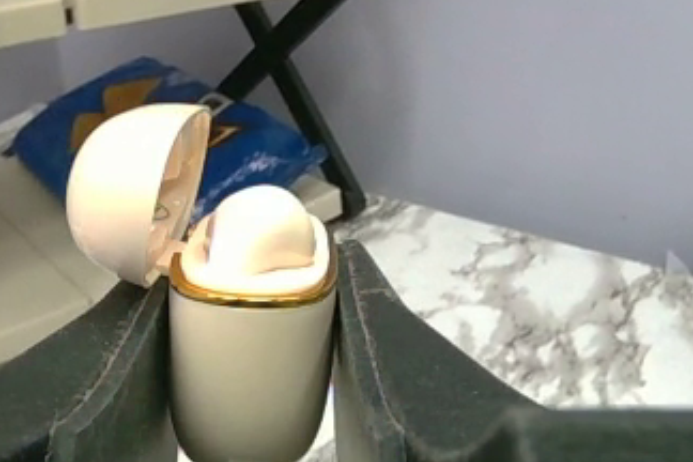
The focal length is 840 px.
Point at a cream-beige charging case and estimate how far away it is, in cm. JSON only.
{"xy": [253, 270], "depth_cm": 10.7}
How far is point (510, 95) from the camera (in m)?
0.73
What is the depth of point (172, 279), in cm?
10.7
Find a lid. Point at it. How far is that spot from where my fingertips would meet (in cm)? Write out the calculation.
Where the fingertips would meet: pixel (258, 263), depth ≈ 14.9 cm
Lid: pixel (140, 167), depth ≈ 10.5 cm
Ahead = object depth - fingertip depth = 10.5 - 14.9 = -4.4 cm
Right of the fingertips ≈ -1.3 cm
Down from the fingertips ≈ -1.7 cm
Total distance = √(ahead² + right² + down²) = √((-4.4)² + (-1.3)² + (-1.7)²) = 4.9 cm
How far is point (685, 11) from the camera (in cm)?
64.2
